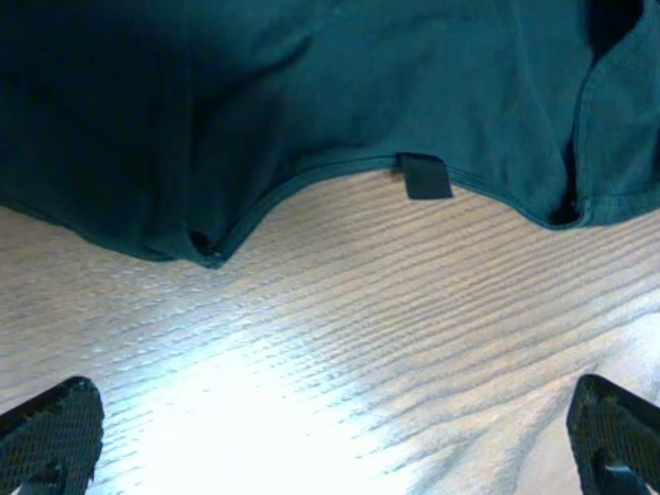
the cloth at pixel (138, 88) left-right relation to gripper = left
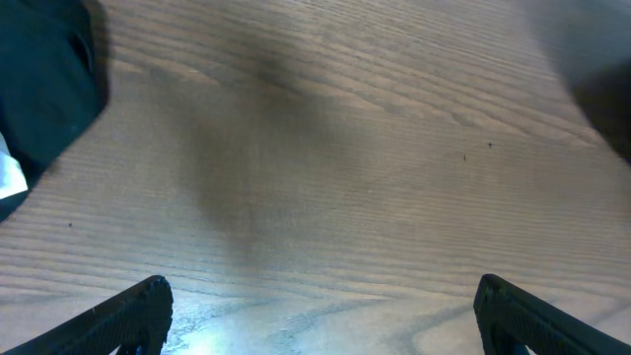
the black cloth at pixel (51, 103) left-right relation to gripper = left
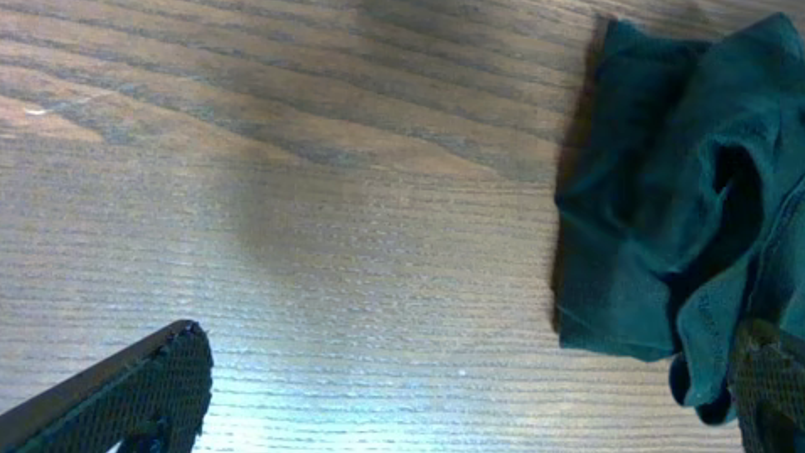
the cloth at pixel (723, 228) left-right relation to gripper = right
